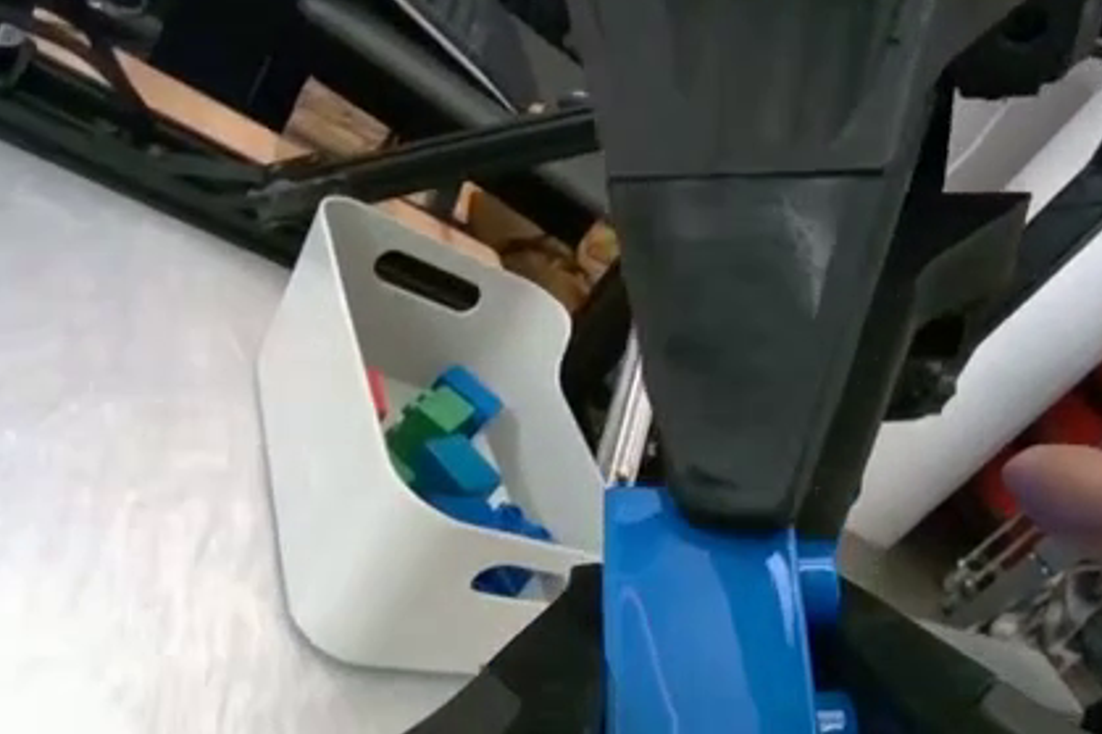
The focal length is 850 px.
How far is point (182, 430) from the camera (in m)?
0.337
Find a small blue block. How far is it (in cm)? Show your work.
Position in the image: (451, 466)
Endpoints: (411, 465), (493, 465)
Span in pixels = 493 - 411 = 82 px
Actual span ~ 3.7 cm
Depth = focal length * actual span / span in pixels = 850 * 3.7 / 82 = 38.4 cm
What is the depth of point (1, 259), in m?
0.340
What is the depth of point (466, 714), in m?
0.068
